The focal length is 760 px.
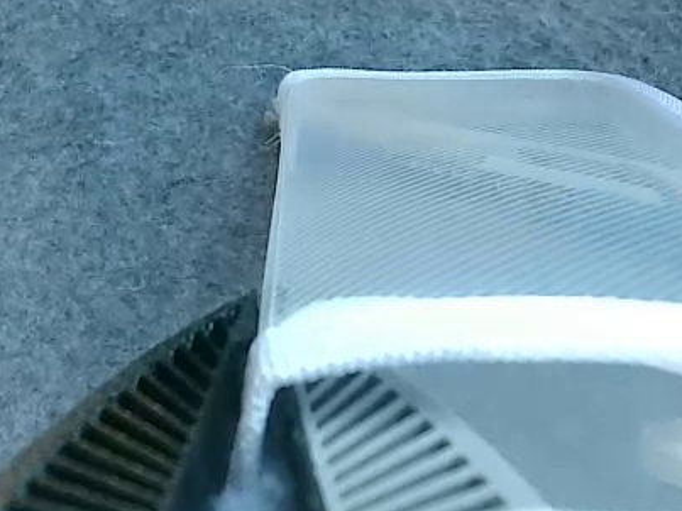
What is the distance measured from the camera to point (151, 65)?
30.1cm

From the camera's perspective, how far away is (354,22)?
301 millimetres

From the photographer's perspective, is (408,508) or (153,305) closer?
(408,508)

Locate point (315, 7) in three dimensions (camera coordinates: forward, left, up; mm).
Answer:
(303, 10, 100)

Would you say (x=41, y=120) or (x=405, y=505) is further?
(x=41, y=120)

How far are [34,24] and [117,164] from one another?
0.242 feet

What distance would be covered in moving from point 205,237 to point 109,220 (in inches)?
1.53

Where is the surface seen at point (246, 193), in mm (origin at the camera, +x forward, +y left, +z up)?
(289, 36, 23)

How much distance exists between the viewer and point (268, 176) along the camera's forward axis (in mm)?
290

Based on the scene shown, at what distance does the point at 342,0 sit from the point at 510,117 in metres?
0.084

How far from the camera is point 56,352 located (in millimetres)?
281

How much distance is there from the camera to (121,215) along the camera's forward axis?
29.1 centimetres

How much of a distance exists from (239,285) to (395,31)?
11.7cm

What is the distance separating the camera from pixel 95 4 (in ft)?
1.008

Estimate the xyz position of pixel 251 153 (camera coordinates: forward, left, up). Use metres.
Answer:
(0.292, 0.035, 0.039)

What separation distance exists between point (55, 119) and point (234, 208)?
0.275ft

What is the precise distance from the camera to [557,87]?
0.923 feet

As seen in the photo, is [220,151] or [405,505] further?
[220,151]

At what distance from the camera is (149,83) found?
0.983ft

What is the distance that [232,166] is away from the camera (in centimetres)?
29.2

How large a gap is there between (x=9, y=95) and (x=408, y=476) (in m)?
0.269
